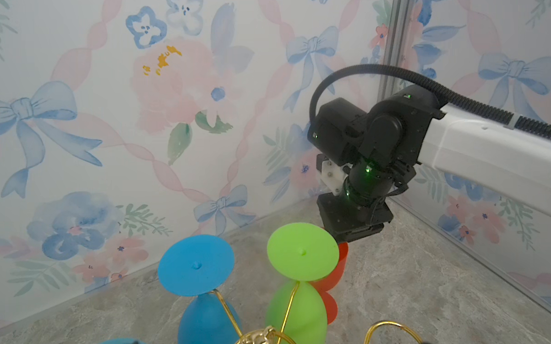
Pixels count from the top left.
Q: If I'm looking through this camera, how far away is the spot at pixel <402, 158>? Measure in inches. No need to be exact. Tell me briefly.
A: Around 13 inches.
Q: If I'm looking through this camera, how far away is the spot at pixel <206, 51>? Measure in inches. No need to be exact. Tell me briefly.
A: Around 23 inches.
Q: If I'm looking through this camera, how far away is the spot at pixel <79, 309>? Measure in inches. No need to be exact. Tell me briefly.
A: Around 24 inches.
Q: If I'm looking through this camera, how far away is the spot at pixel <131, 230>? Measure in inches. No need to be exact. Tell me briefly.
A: Around 26 inches.
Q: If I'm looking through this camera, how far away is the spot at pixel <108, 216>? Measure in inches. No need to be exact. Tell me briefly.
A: Around 25 inches.
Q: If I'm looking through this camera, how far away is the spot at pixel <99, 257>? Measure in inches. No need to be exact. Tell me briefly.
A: Around 26 inches.
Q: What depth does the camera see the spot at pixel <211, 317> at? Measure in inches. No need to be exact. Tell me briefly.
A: 13 inches from the camera.
